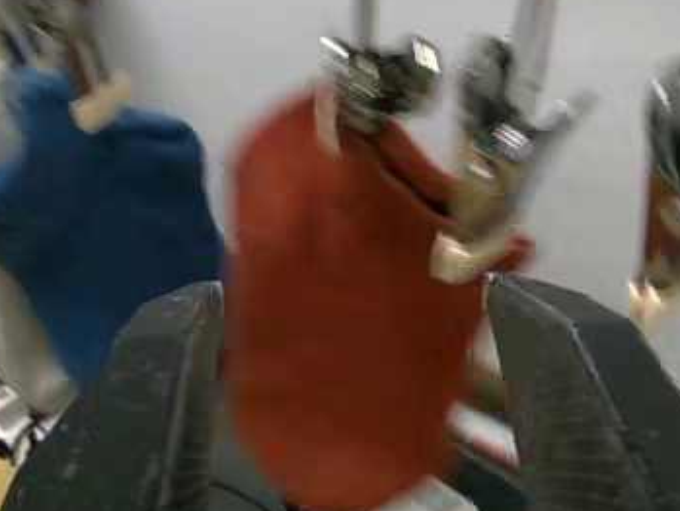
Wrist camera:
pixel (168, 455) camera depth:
6.5 centimetres
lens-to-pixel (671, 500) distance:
6.4 centimetres
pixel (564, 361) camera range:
8.1 centimetres
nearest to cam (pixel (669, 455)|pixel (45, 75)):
Pixel (669, 455)
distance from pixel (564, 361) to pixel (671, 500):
2.0 centimetres
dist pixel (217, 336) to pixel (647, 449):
4.6 centimetres
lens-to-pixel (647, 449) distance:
6.8 centimetres
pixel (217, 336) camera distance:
8.7 centimetres
